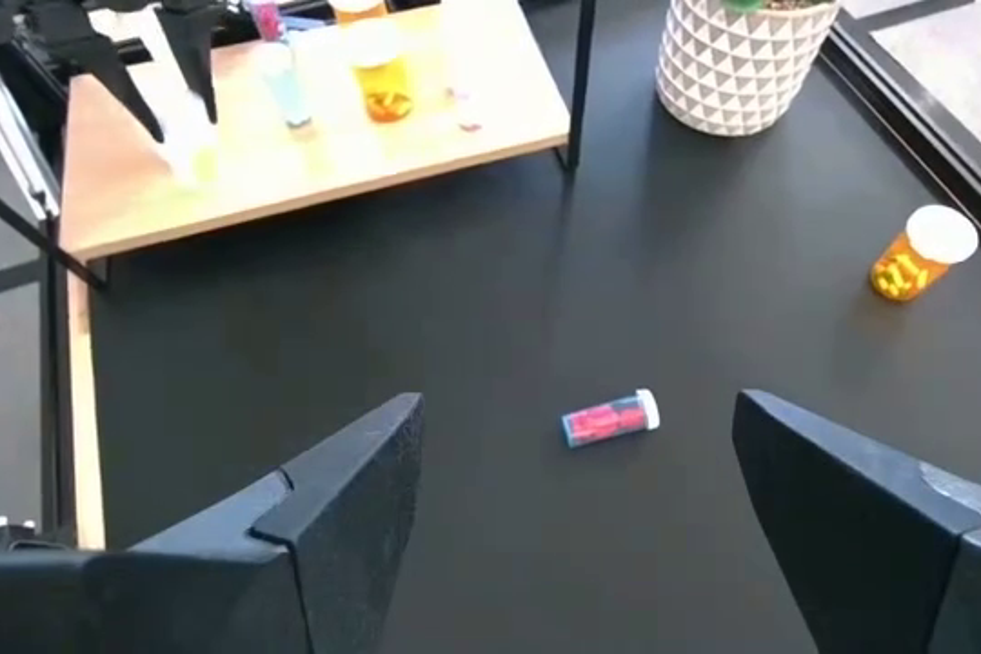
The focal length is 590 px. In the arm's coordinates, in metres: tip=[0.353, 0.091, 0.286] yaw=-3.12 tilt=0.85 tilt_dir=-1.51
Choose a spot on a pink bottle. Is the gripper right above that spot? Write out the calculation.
Pink bottle: pixel (609, 422)
Where the gripper would land: (577, 574)
Gap right in the picture ≈ 0.024 m
Gap up in the picture ≈ 0.094 m
Picture right, in the arm's axes = (cos(yaw), sin(yaw)) = (cos(-3.12), sin(-3.12)) = (-1.000, -0.022)
Picture up, in the arm's axes = (-sin(yaw), cos(yaw)) = (0.022, -1.000)
Move = gap right * picture right + gap up * picture up = 0.024 * (-1.000, -0.022) + 0.094 * (0.022, -1.000) = (-0.022, -0.095) m
New position = tip + move = (0.353, 0.091) + (-0.022, -0.095) = (0.331, -0.004) m
Length of the move = sqrt((-0.022)^2 + (-0.095)^2) = 0.098 m
Lined up (within 0.02 m)? 0.098 >= 0.02, so no
